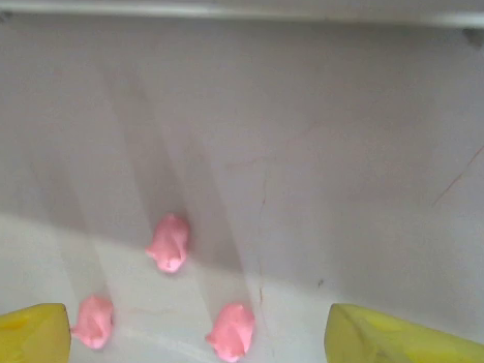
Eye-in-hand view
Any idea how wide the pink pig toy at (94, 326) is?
3.2 centimeters

